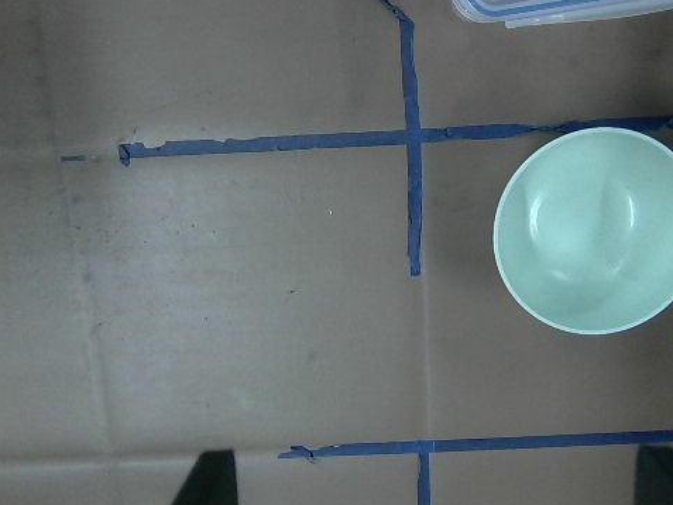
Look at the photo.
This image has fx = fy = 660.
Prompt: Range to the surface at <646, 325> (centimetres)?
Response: 47.5 centimetres.

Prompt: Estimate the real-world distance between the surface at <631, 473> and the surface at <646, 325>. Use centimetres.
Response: Roughly 12.1 centimetres.

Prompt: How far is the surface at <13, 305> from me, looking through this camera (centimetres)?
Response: 50.8 centimetres.

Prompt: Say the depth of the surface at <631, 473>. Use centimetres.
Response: 50.2 centimetres from the camera.

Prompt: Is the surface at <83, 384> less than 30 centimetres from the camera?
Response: No.

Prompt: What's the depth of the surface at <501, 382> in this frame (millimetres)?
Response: Maybe 493 millimetres.

